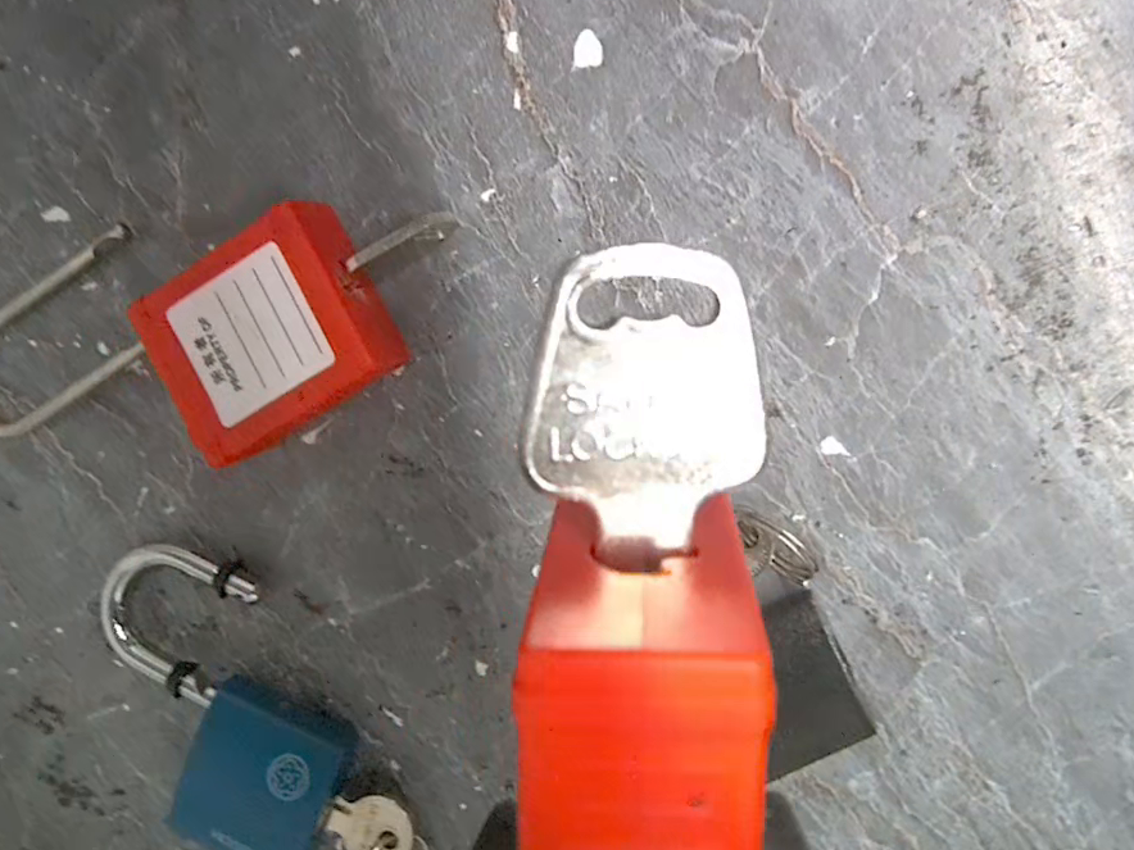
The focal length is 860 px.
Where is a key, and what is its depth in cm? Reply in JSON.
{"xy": [645, 430], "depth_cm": 7.9}
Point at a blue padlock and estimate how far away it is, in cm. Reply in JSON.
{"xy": [270, 755], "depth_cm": 20.1}
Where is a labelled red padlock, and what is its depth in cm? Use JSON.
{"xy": [270, 333], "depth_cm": 18.3}
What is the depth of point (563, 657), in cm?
6.7
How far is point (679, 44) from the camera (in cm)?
18.7
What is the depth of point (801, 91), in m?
0.185
